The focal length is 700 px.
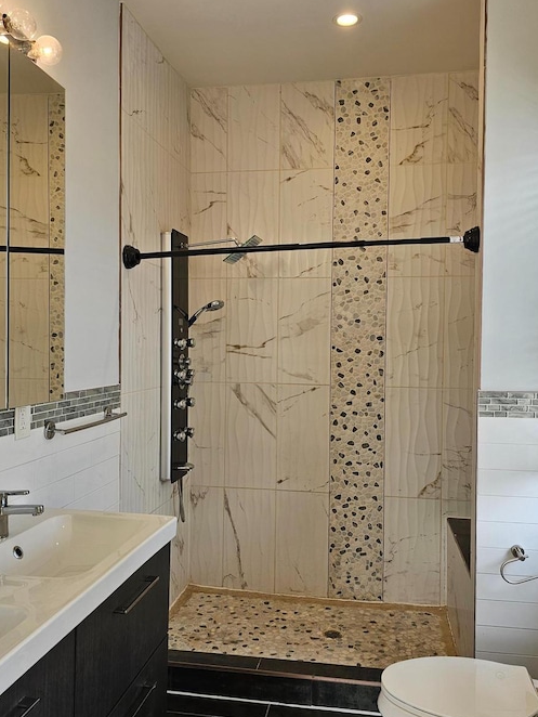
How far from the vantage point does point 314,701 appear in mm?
2644

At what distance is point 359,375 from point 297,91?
4.83 feet

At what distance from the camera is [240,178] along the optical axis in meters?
3.62

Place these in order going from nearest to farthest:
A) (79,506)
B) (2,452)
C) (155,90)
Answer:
(2,452)
(79,506)
(155,90)

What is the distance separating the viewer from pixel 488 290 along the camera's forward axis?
7.91ft

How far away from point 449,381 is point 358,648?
1.31 m

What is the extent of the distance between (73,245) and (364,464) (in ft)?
6.21

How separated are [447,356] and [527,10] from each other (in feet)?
5.14

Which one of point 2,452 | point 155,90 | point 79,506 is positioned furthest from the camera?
point 155,90

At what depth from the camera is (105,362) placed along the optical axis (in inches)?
101

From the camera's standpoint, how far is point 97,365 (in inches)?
97.9

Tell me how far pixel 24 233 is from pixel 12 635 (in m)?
1.14

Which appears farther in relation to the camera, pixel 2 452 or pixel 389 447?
pixel 389 447

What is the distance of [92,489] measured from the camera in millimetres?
2441

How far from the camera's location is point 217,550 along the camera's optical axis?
369cm

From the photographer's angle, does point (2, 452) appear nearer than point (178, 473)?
Yes

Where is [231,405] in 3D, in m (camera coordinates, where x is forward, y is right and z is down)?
(3.65, -0.20, 0.25)

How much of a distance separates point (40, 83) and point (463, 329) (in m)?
2.22

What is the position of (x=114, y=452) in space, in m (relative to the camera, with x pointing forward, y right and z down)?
(2.63, -0.59, 0.35)

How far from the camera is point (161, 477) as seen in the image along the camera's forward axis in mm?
3223

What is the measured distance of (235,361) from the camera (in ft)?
11.9

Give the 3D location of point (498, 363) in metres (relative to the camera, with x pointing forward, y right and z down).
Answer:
(2.41, 0.79, 0.02)
